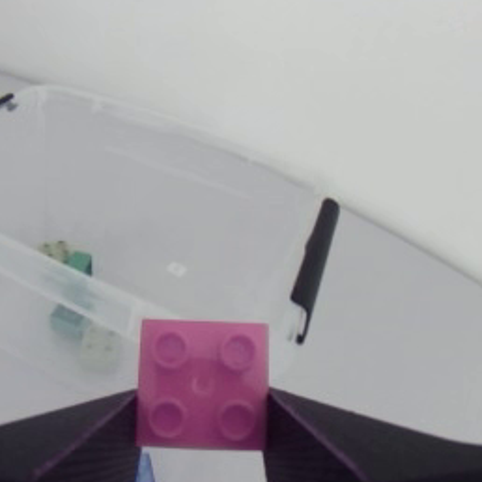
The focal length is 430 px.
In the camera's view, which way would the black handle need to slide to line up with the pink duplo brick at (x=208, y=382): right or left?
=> left
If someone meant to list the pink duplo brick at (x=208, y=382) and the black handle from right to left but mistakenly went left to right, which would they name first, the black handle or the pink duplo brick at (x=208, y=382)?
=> the pink duplo brick
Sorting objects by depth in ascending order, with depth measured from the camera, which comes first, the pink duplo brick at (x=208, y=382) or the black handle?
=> the pink duplo brick
